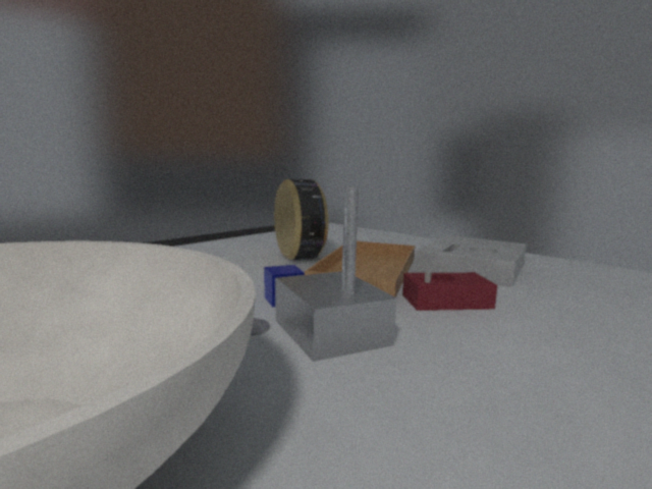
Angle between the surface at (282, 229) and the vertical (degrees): 0°
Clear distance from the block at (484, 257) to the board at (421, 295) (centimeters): 4cm
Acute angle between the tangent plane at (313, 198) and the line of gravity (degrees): 38°
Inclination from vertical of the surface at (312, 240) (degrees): 22°
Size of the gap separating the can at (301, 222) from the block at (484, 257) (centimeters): 9cm
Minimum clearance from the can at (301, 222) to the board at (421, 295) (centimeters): 11cm
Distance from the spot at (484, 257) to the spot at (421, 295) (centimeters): 11cm
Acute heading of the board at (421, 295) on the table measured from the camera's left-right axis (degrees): 7°
